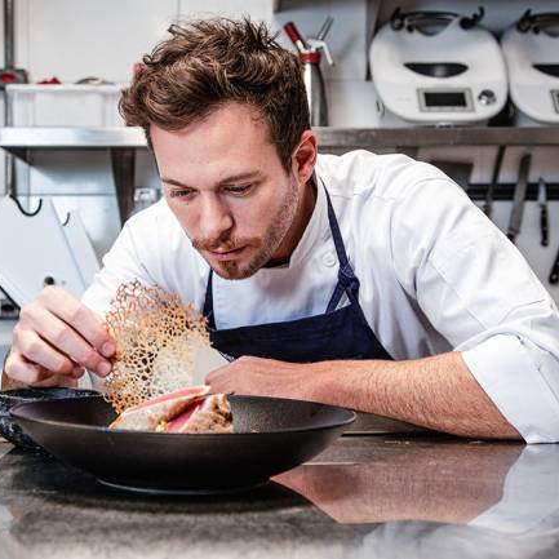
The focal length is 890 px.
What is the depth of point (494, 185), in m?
2.930
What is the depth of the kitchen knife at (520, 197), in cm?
290.4
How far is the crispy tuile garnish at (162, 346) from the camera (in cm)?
118.6
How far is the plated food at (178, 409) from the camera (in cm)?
97.4
